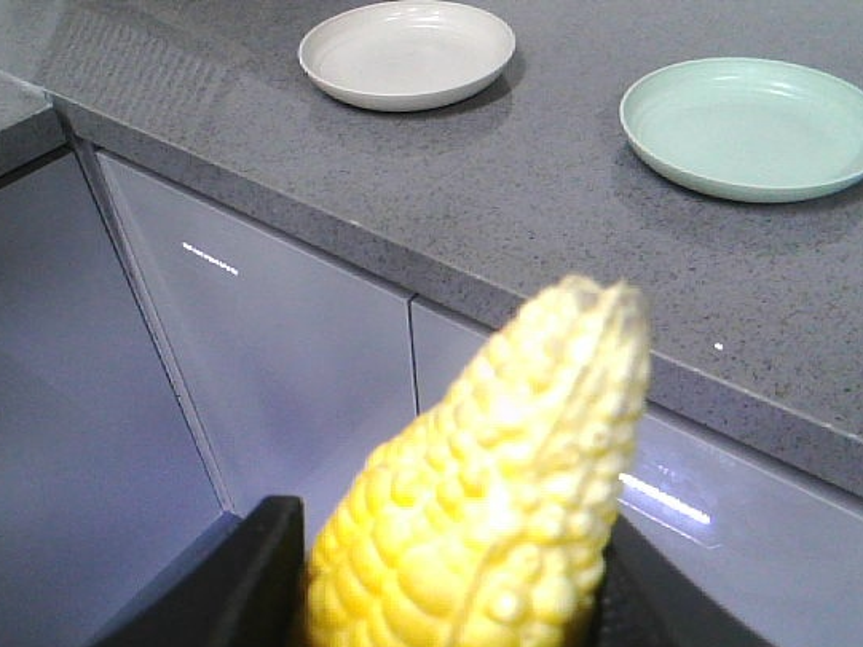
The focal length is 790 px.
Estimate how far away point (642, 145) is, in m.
0.598
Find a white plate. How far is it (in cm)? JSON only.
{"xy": [404, 54], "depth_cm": 79.4}
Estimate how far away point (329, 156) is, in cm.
67.4
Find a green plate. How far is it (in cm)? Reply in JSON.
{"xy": [734, 128], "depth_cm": 64.7}
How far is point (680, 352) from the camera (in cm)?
47.8
